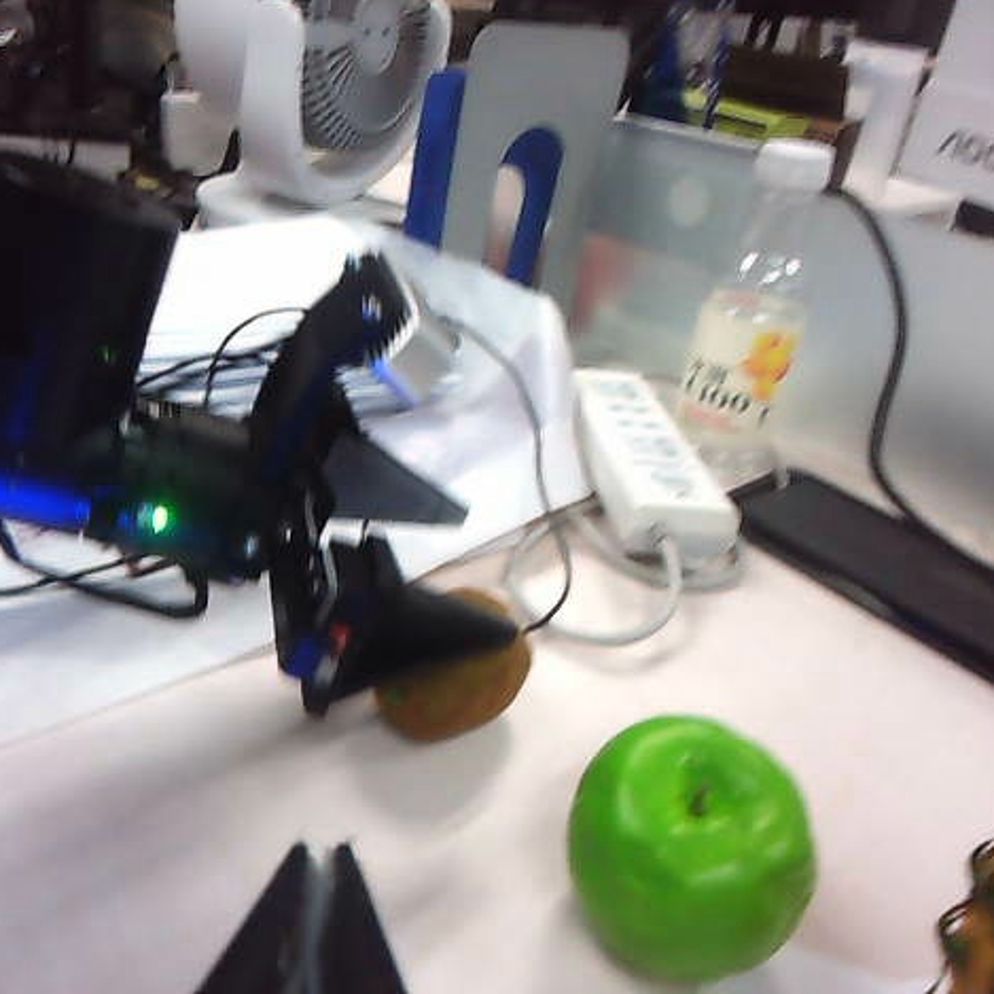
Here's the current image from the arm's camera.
Operator: If the apple at (x=689, y=829) were pushed a little toward the right edge of the frame, would it get farther from the centre?
Robot: yes
Operator: To hide the apple at (x=689, y=829), which half of the photo should you cover, the left or right?
Robot: right
